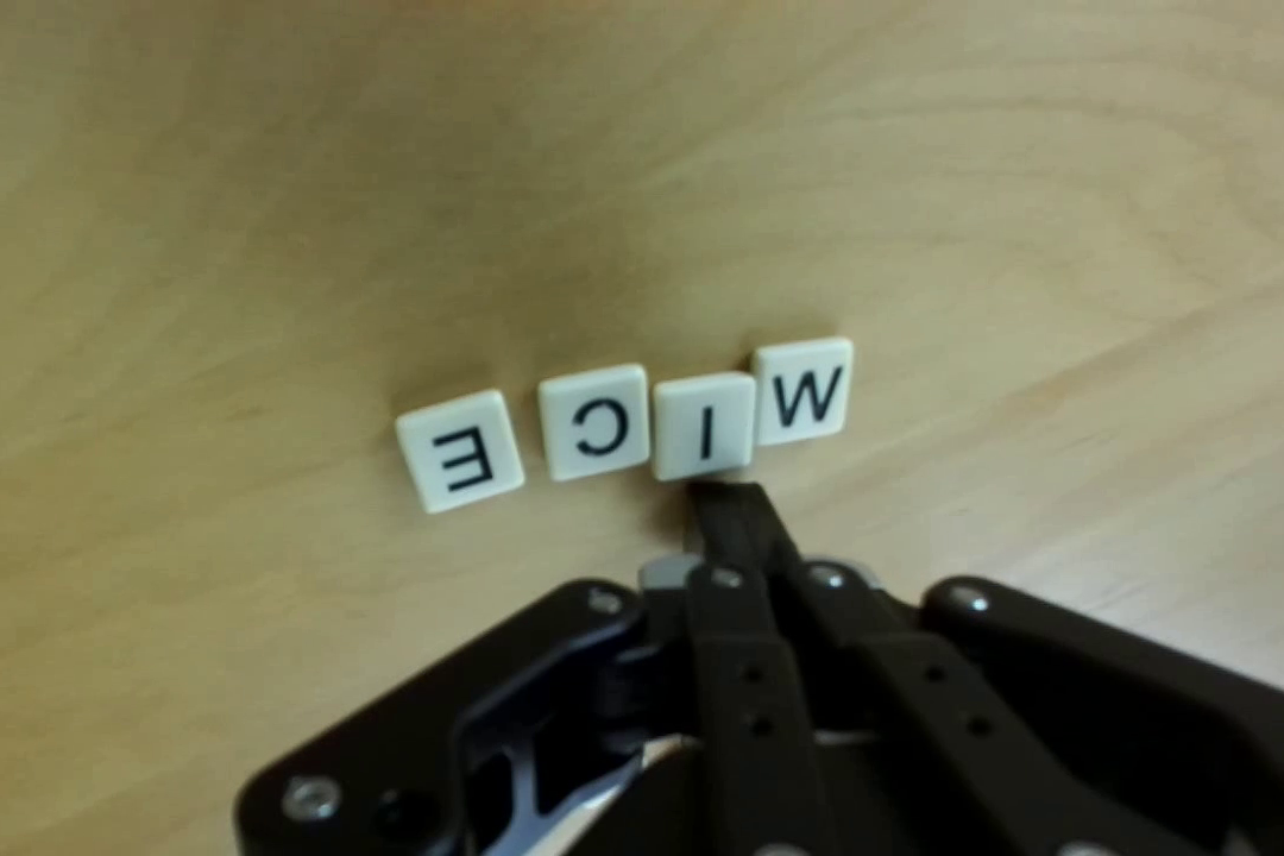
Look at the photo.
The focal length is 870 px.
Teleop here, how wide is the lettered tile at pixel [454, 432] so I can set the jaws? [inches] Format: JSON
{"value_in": 0.7}
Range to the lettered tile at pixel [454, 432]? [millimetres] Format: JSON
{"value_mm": 145}
